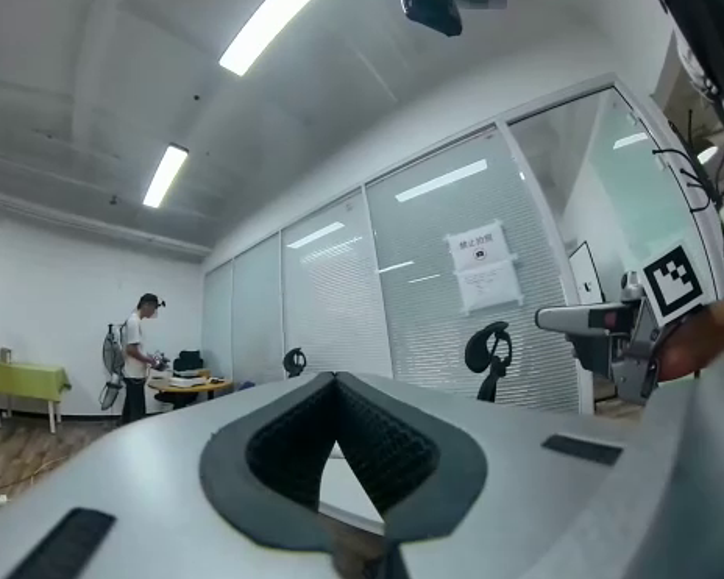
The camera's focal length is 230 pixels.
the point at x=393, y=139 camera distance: 66.0 inches
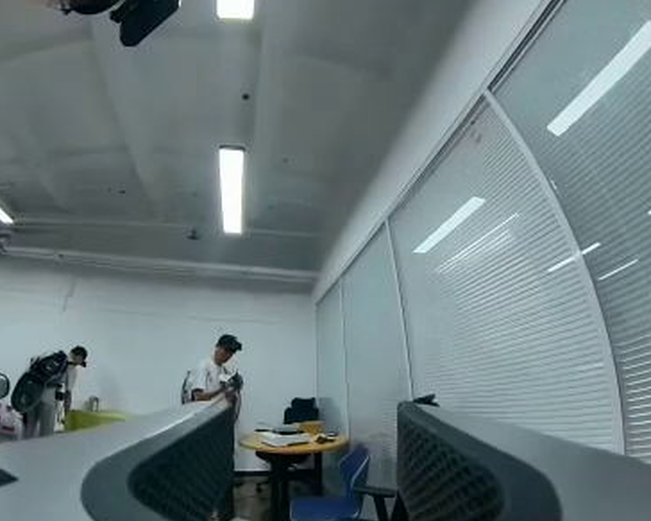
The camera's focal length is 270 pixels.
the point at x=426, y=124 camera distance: 61.3 inches
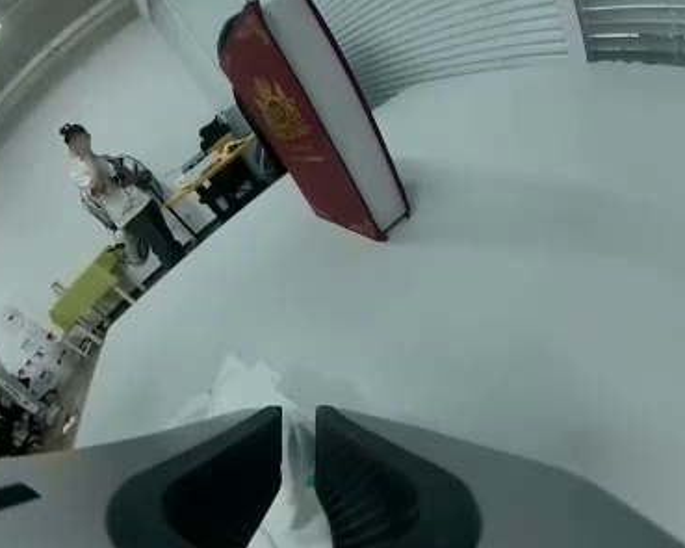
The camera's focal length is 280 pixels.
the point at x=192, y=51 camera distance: 72.0 inches
